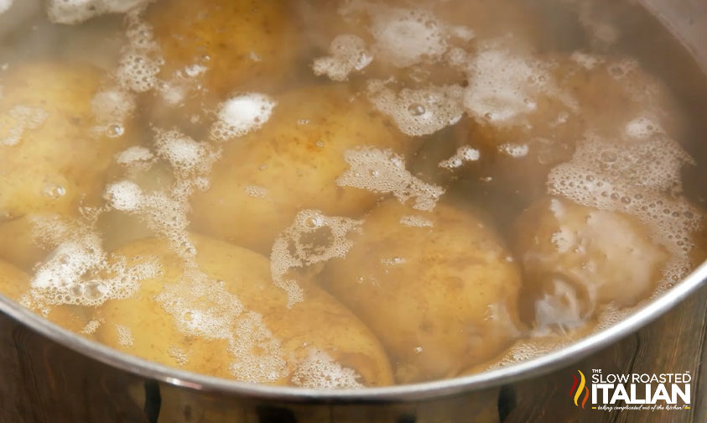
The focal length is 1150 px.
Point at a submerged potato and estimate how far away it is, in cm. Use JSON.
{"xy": [237, 329], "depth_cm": 36.3}
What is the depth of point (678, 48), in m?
0.465
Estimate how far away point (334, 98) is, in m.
0.439
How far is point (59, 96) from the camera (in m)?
0.423
